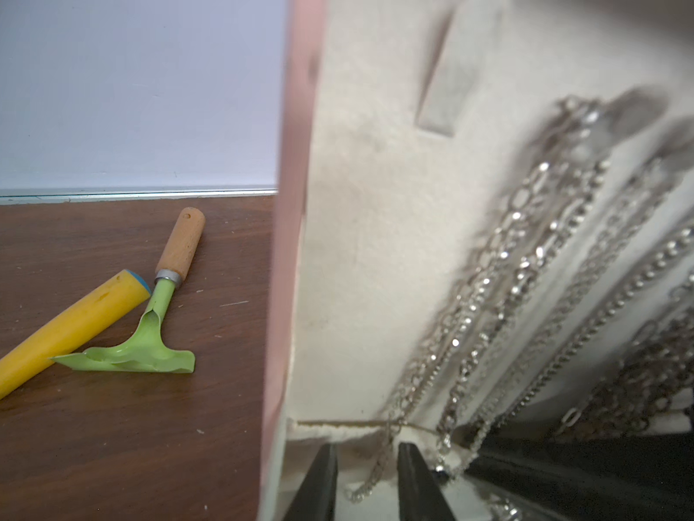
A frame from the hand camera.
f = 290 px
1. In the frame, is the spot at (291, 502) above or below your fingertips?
Below.
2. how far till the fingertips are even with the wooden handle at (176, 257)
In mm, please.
181 millimetres.
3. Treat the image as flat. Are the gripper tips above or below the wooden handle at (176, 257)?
Below.
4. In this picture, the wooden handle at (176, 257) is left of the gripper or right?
Left.
